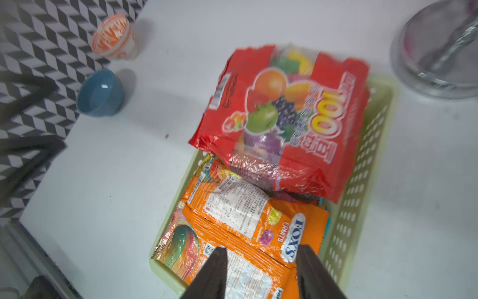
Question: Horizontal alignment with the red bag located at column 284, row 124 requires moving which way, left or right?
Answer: right

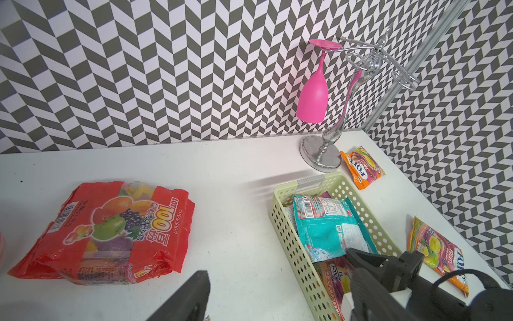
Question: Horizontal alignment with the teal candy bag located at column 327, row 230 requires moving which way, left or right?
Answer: right

